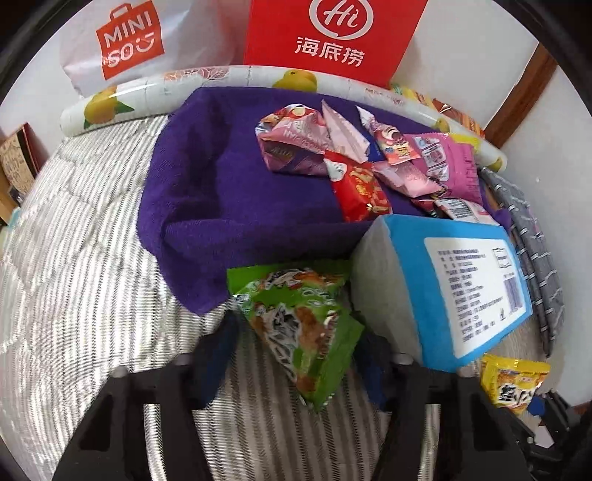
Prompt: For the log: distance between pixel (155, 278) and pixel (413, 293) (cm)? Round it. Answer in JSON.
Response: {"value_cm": 15}

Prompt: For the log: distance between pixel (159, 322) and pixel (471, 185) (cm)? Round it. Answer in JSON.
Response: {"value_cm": 31}

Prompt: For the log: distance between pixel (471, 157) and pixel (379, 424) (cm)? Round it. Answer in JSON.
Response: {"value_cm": 27}

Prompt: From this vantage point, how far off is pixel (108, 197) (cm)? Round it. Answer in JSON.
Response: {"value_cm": 15}

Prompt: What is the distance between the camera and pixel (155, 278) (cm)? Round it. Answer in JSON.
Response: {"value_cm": 13}

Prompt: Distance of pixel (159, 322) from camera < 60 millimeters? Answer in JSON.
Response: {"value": false}

